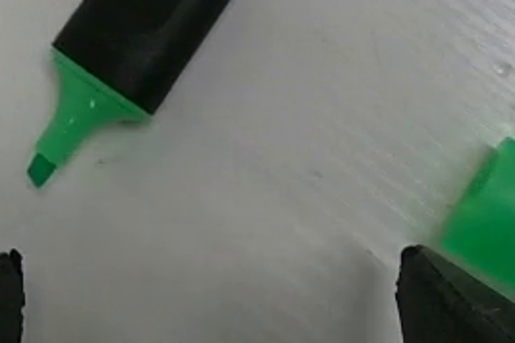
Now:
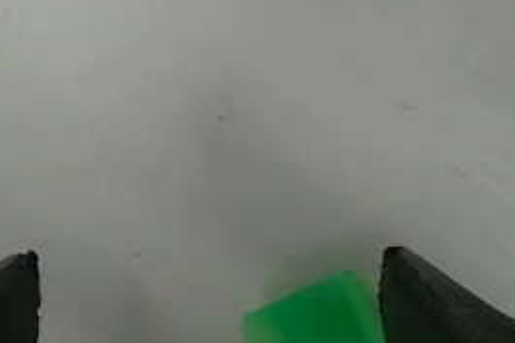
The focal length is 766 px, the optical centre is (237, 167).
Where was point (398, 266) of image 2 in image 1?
on the gripper
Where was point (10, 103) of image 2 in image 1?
out of view
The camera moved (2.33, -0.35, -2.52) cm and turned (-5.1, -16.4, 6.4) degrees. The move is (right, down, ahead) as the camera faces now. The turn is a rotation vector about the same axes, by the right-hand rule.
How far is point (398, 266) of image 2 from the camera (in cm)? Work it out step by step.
Same point in image 1: it moves with the camera, so can't triangulate
Depth by eye ≈ 13.3 cm
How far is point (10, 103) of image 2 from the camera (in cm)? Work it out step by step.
Same point in image 1: out of view, so can't triangulate
Depth by eye ≈ 23.1 cm
